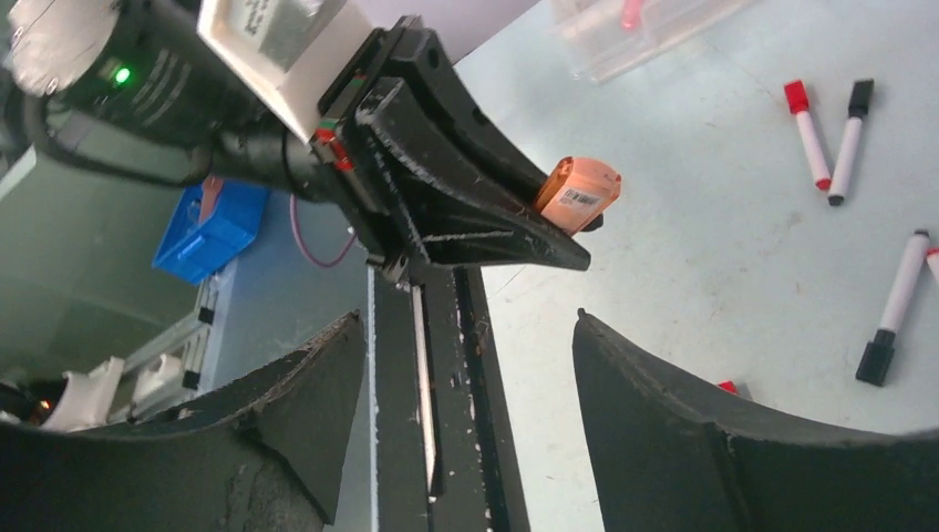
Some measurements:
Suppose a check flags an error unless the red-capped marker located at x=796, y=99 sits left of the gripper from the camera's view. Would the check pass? no
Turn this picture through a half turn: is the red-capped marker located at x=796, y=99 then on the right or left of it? left
